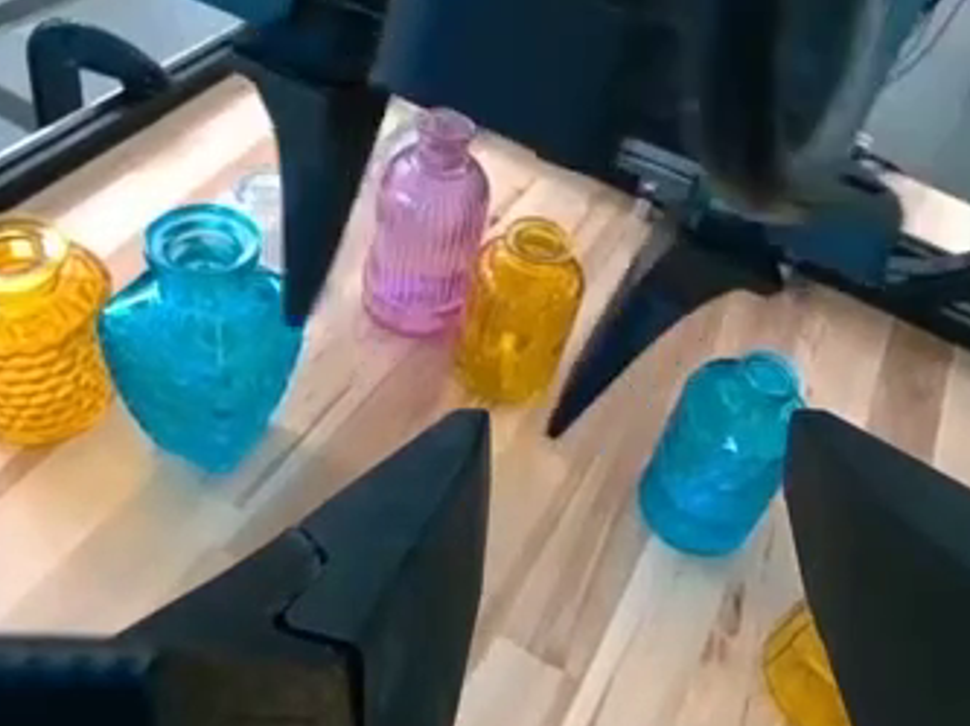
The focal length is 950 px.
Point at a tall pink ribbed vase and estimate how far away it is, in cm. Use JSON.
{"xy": [432, 182], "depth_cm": 49.6}
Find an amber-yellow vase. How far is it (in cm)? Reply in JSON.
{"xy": [18, 290], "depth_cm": 39.2}
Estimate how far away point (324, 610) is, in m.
0.06
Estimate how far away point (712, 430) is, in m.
0.44
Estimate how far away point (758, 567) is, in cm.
48.6
